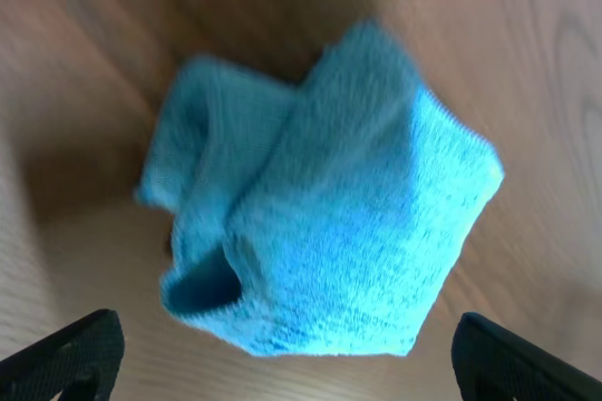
How far off are the gripper fingertips from the cloth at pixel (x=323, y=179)?

5.8 cm

